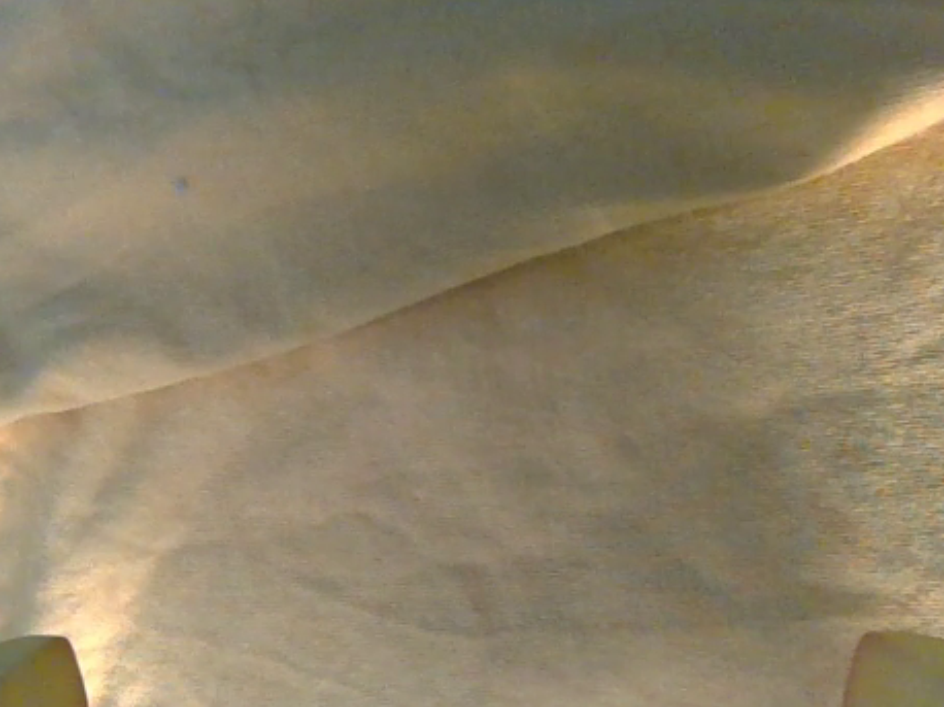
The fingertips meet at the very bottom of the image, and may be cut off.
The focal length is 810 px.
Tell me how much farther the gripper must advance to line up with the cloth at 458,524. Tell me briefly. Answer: 44 millimeters in the pointing direction.
